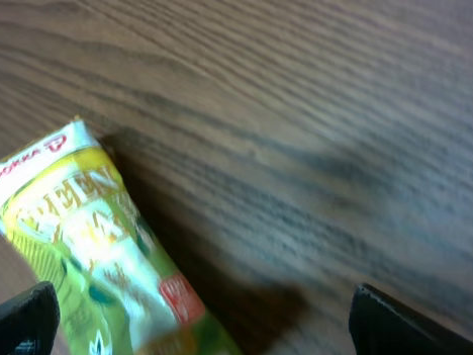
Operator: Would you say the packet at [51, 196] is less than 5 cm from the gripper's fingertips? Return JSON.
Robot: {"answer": false}
